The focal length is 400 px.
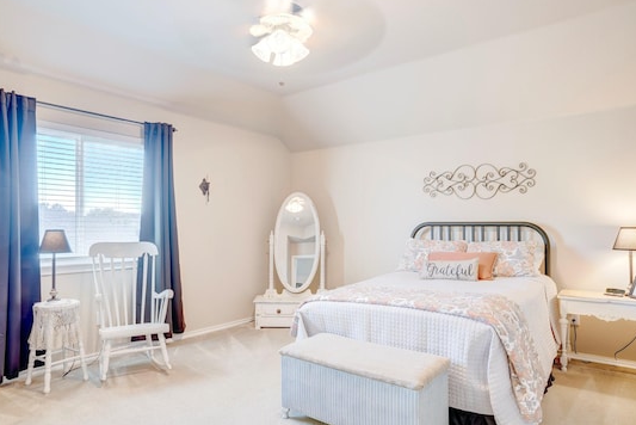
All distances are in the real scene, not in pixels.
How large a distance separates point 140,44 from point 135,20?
1.29 ft

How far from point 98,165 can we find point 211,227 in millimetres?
1338

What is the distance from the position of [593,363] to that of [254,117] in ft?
13.6

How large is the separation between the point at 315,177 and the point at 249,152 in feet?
3.16

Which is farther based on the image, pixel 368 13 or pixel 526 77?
pixel 526 77

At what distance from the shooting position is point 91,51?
3071 mm

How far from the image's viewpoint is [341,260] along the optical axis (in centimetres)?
508

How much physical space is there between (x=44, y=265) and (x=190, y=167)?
1.66 m

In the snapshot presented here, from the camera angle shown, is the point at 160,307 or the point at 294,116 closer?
the point at 160,307

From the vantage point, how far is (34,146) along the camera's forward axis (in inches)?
115

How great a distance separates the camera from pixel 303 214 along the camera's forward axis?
4.98 m

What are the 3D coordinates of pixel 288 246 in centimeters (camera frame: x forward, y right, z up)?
(494, -38, -43)

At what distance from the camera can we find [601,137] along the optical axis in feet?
11.7

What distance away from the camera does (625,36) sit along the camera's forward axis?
9.88ft

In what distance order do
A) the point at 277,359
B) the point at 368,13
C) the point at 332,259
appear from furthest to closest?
the point at 332,259, the point at 277,359, the point at 368,13

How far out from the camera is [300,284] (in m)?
4.85

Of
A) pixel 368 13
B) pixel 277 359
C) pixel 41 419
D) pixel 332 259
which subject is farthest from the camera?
pixel 332 259

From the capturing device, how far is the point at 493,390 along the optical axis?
6.70ft

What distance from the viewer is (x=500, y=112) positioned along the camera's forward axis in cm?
392

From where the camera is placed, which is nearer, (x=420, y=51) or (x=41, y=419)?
(x=41, y=419)

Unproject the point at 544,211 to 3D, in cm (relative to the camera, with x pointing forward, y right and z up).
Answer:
(379, 210, 0)

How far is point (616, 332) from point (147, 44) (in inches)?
180

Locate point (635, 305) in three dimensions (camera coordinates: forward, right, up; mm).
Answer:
(2967, 2295, -674)
